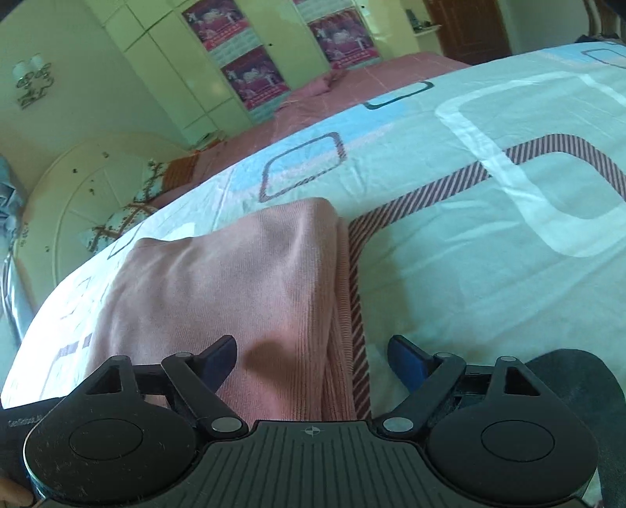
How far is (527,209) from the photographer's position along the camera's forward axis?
0.146 meters

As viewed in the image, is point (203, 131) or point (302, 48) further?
point (203, 131)

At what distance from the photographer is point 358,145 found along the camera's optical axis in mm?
291

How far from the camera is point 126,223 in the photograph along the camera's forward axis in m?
1.148

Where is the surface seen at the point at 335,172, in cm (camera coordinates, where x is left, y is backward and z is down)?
(-2.2, -27.5, -9.7)

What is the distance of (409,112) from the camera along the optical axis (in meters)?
0.289

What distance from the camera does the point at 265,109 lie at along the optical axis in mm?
2055

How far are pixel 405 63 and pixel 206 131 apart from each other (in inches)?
67.09

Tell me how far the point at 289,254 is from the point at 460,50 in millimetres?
3043

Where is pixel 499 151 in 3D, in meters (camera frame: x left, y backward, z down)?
(-0.149, -0.185, -0.096)

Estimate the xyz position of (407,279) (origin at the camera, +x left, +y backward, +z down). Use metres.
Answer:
(-0.056, -0.166, 0.005)

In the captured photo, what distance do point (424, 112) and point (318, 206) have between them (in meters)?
0.206

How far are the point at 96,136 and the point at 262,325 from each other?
189.3 cm

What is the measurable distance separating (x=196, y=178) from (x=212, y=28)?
4.185 feet

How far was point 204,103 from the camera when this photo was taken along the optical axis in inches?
77.92

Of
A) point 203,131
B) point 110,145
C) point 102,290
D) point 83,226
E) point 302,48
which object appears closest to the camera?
point 102,290

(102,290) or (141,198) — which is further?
(141,198)

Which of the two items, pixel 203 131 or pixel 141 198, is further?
pixel 203 131

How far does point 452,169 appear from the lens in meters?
0.199

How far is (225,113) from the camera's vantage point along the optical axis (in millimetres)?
2064

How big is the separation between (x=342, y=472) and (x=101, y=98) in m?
2.265

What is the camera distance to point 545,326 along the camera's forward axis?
0.106m

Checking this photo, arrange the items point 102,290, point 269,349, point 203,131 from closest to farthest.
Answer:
point 269,349 → point 102,290 → point 203,131
